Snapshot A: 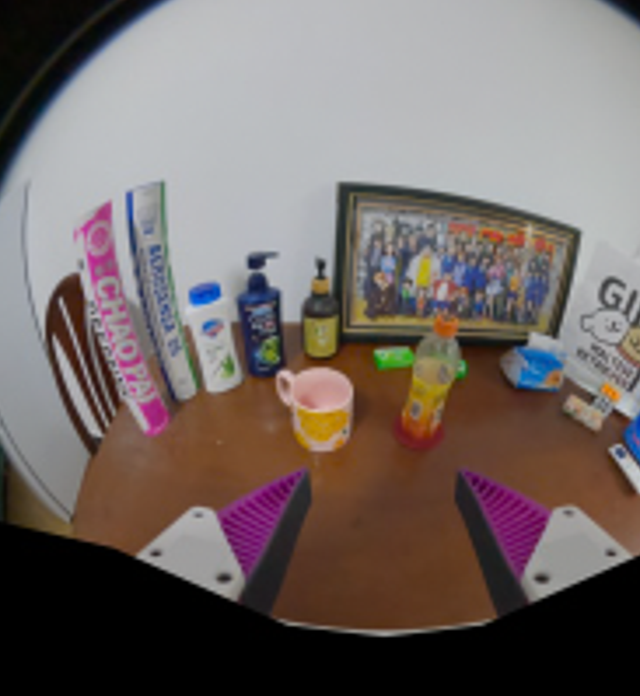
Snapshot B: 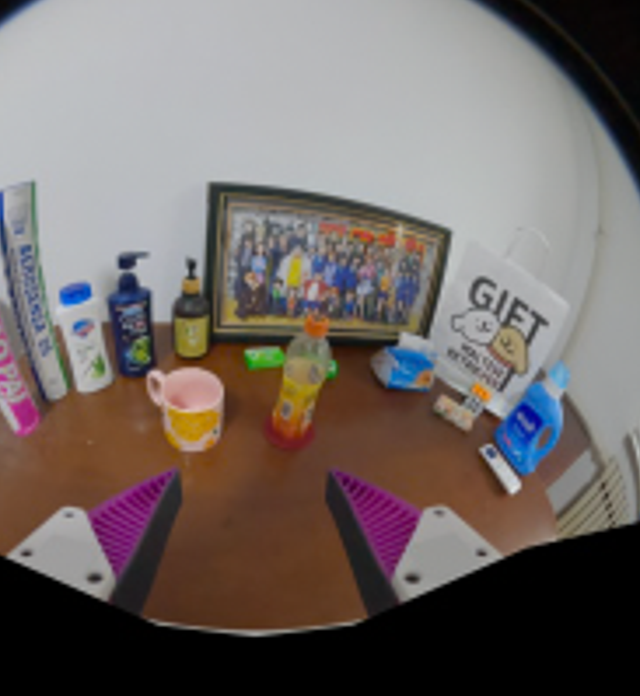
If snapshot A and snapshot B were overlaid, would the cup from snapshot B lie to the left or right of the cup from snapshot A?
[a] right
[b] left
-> [b]
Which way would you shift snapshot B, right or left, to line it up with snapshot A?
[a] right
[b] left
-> [a]
